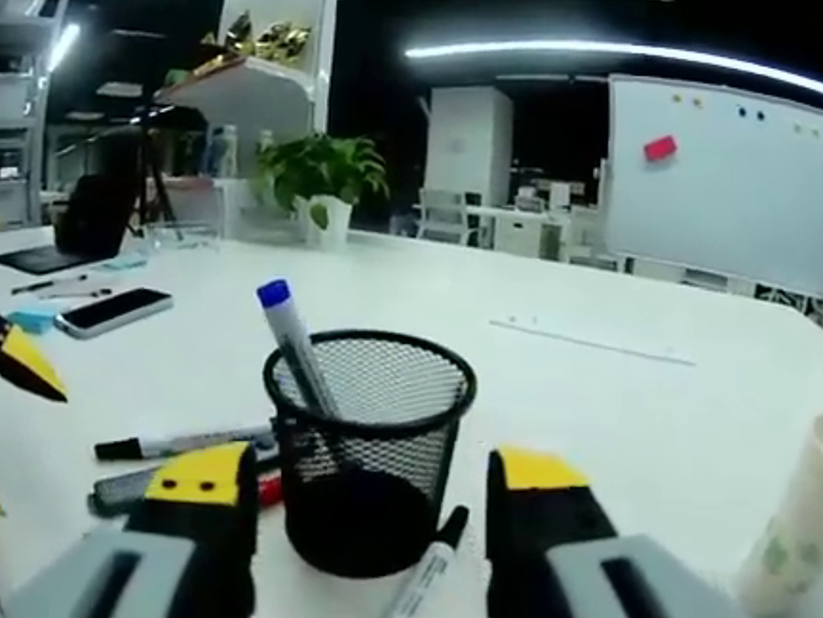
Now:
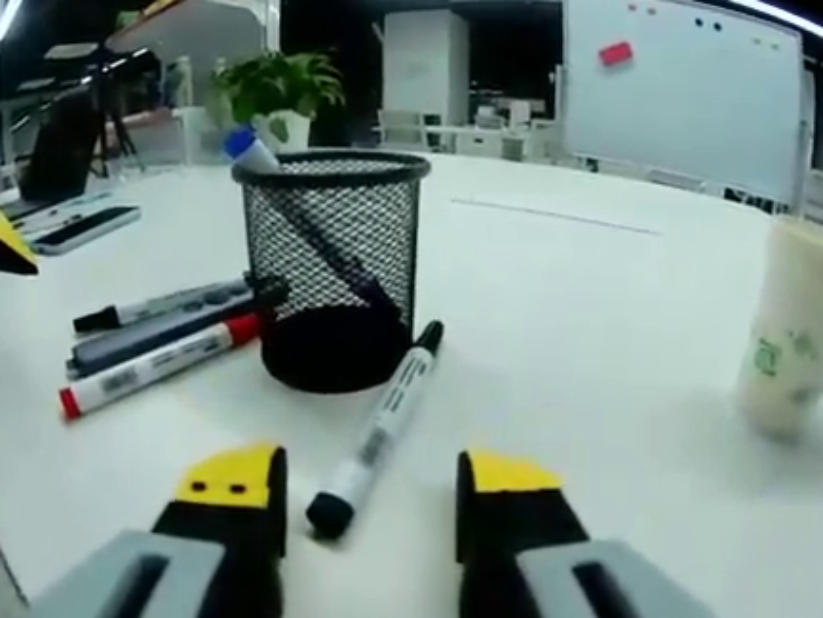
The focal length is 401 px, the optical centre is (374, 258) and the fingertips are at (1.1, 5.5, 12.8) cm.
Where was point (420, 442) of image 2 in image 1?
out of view
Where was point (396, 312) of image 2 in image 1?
[422, 495]
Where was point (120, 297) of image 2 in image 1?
[144, 421]
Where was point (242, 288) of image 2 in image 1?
[269, 441]
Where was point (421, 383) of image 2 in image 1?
[440, 580]
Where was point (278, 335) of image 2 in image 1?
[302, 504]
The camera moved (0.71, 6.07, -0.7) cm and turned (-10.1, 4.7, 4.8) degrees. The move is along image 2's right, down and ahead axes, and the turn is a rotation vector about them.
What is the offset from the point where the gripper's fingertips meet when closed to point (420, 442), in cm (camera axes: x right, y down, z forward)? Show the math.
Same point in image 1: out of view, so can't triangulate
Depth ≈ 14.3 cm
Right of the camera ≈ 1.8 cm
Down from the camera ≈ 7.1 cm
From the fingertips = (right, down, depth) - fingertips = (1.8, 7.1, 14.3) - (1.1, 5.5, 12.8) = (0.7, 1.6, 1.5) cm
Would closing now pinch that exact spot? no
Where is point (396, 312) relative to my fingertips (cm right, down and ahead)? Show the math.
Same point in image 1: (422, 495)
Lens distortion: too large to triangulate
Depth ≈ 17.2 cm
Right of the camera = (x - centre x) * depth / focal length = (396 - 374) * 17.2 / 401 = 0.9 cm
Down from the camera = (y - centre y) * depth / focal length = (312 - 258) * 17.2 / 401 = 2.3 cm
From the fingertips = (right, down, depth) - fingertips = (0.9, 2.3, 17.2) - (1.1, 5.5, 12.8) = (-0.2, -3.2, 4.4) cm
Would closing now pinch that exact spot? no
